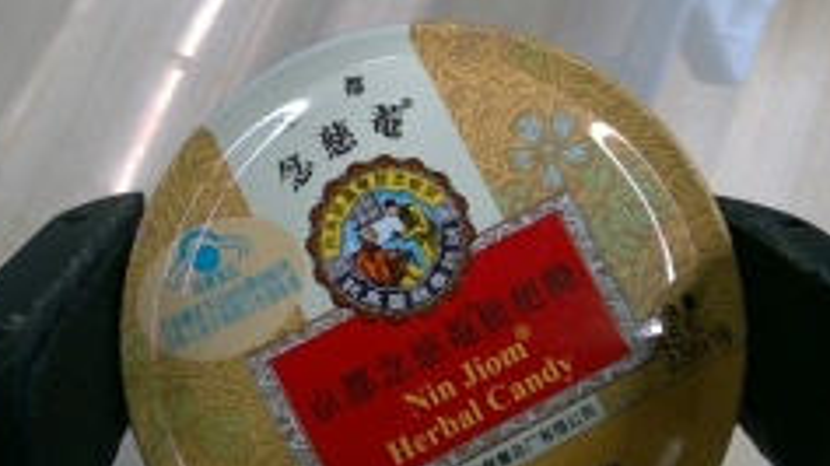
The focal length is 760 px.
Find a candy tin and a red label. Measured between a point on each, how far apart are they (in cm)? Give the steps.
Candy tin: at (432, 320), depth ≈ 8.1 cm
Red label: at (400, 390), depth ≈ 8.0 cm
Offset across the image ≈ 0.8 cm
Depth offset = 8.1 - 8.0 = 0.1 cm
Straight-line distance = √(offset across the image² + depth offset²) = √(0.8² + 0.1²) = 0.8 cm
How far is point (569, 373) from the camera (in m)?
0.08
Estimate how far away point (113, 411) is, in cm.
8.6
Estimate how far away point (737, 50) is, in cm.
18.4
